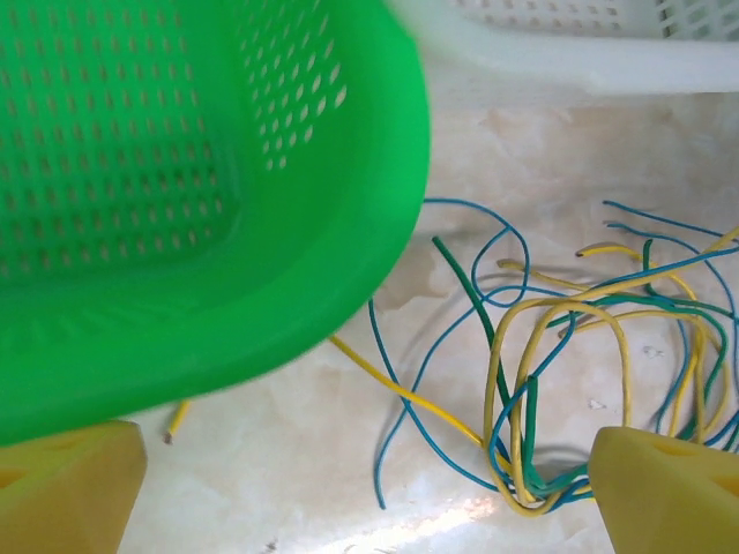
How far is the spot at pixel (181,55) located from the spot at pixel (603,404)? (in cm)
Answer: I'd say 27.0 cm.
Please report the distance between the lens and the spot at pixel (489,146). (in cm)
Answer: Approximately 24.3 cm.
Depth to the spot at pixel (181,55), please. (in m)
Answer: It's roughly 0.192 m from the lens.
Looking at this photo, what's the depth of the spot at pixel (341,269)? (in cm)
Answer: Around 10.7 cm.
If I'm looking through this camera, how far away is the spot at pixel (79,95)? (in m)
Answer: Roughly 0.178 m from the viewpoint.
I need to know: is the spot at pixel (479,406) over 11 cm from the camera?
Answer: Yep
